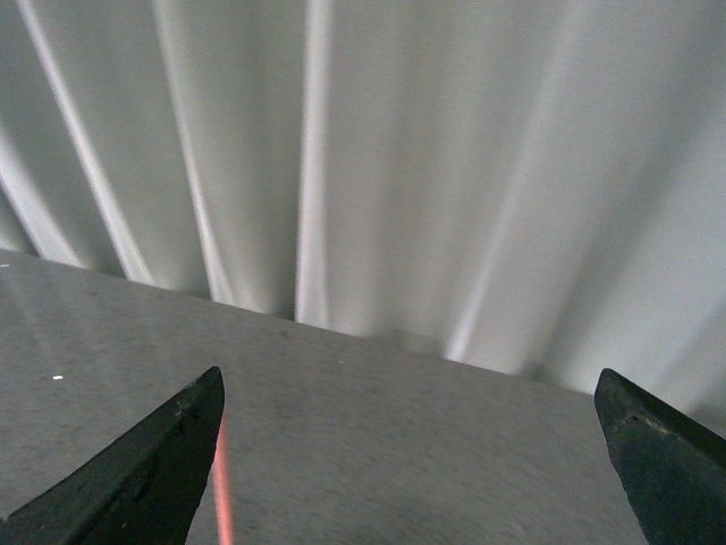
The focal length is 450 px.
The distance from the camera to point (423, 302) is 0.568 m.
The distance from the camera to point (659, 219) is 0.397 m.
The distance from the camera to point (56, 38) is 0.422 m.
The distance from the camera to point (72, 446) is 0.447 m.
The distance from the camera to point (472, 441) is 0.476 m.
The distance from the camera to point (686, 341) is 0.437 m.
